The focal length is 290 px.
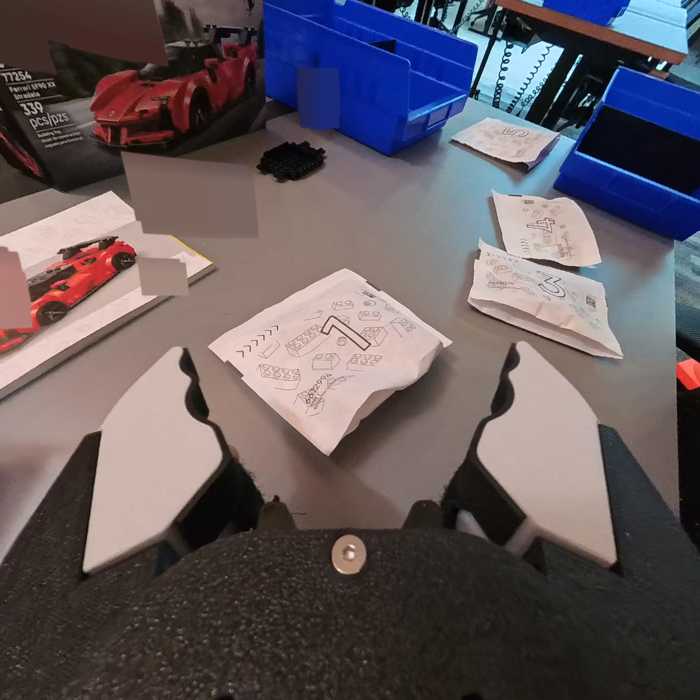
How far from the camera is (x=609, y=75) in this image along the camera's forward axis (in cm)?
213.2

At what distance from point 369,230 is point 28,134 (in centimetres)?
29.2

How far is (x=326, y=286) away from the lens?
9.91 inches

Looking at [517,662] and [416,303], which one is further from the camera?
[416,303]

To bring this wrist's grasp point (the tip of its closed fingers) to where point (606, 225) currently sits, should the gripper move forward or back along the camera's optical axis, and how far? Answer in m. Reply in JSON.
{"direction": "forward", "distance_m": 0.260}

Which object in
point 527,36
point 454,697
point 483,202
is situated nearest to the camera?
point 454,697

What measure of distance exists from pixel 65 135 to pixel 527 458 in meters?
0.40

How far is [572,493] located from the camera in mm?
62

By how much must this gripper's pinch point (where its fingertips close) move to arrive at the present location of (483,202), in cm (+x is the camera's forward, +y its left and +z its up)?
(24.5, -17.8, 18.7)

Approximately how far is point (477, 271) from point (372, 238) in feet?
0.36

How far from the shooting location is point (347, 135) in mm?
432

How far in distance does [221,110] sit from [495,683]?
0.48m

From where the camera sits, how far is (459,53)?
44.9 centimetres

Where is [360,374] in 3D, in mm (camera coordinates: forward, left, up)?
(181, -7, -15)

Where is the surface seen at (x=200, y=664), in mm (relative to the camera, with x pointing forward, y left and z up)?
(39, 20, -42)

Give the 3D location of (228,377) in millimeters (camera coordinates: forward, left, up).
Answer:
(200, 83, -19)

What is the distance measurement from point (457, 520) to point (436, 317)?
0.516 ft

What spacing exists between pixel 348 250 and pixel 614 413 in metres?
0.27

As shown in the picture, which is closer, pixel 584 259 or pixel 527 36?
pixel 584 259

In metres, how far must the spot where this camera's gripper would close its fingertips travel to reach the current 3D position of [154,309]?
0.17

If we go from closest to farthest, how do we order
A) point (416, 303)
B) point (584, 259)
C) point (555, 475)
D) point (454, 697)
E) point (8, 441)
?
point (454, 697) < point (555, 475) < point (8, 441) < point (416, 303) < point (584, 259)

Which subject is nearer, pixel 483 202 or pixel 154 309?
pixel 154 309

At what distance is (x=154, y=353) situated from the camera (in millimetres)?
202

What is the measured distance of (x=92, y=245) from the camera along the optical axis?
0.785 ft

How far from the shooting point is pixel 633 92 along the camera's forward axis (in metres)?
0.51

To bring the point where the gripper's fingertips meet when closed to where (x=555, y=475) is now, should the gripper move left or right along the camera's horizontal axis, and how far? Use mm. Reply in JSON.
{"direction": "right", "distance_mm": 46}

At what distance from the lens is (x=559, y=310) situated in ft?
0.85
